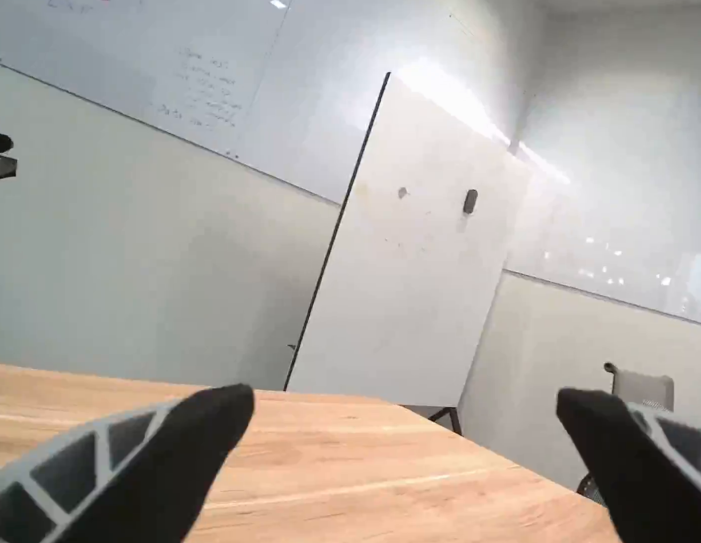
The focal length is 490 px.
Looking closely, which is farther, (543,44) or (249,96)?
(543,44)

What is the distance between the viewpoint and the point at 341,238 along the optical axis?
209.6 cm

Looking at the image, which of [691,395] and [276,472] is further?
[691,395]

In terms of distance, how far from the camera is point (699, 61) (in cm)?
235.0

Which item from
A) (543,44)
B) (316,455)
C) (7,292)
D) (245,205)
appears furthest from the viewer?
(543,44)

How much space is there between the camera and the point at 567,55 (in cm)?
302.6

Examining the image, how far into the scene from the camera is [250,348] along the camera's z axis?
2.238 m

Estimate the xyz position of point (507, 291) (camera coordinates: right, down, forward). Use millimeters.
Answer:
(984, 127, 2968)

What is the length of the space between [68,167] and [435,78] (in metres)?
1.839

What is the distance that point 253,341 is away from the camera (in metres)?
2.242

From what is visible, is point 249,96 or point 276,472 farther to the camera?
point 249,96

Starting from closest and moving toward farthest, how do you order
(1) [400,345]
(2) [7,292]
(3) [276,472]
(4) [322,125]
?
(3) [276,472] → (2) [7,292] → (4) [322,125] → (1) [400,345]

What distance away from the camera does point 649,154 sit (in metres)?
2.477

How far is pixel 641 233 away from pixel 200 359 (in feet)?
7.610

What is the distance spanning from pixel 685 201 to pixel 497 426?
165.7cm

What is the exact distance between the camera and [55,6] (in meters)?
1.516

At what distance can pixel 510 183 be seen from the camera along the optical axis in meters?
2.669

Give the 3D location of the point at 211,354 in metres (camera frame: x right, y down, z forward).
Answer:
(-0.611, 0.362, 2.137)

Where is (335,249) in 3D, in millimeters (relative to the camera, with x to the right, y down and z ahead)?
(-70, -97, 2092)

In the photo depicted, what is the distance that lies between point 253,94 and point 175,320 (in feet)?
3.234

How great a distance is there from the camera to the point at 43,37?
1.519 m

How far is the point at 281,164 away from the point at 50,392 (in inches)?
67.17

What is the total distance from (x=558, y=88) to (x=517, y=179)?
34.37 inches
